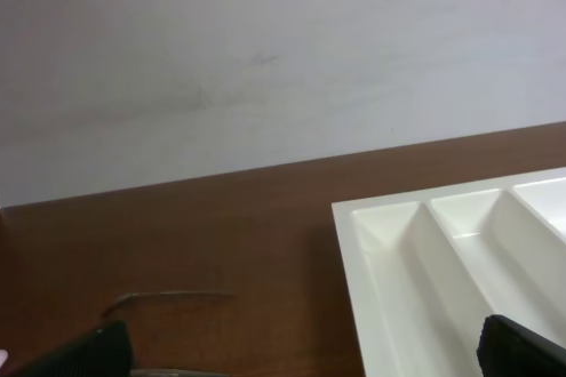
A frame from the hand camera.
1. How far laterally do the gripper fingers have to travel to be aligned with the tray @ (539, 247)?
20 cm to the right.
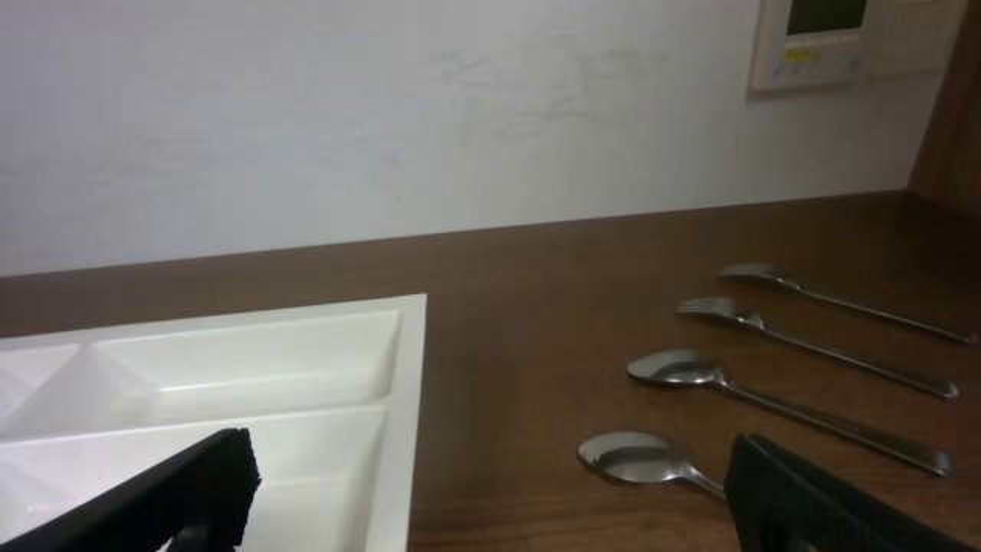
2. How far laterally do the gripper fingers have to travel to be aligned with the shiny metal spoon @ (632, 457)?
9 cm to the right.
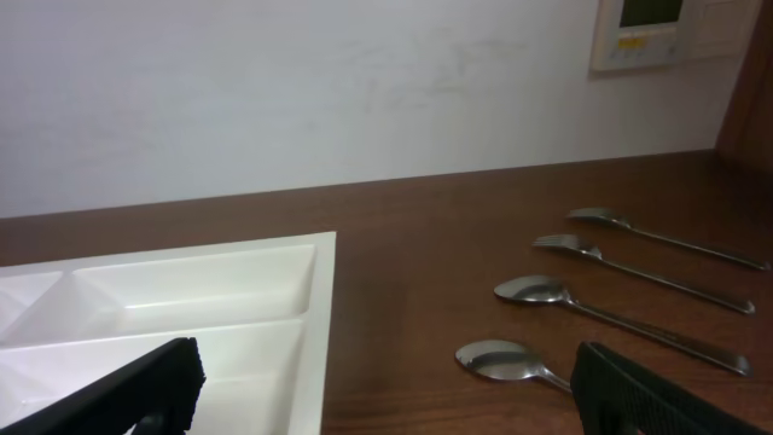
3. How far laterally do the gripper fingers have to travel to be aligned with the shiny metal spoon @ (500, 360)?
9 cm to the right.
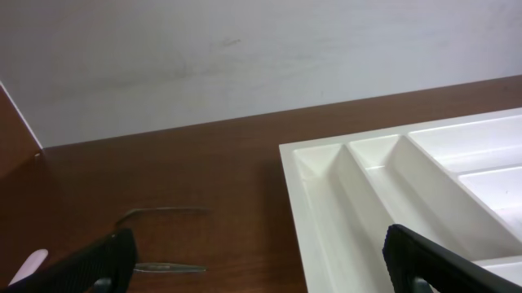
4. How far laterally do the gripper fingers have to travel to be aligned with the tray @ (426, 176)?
21 cm to the right.
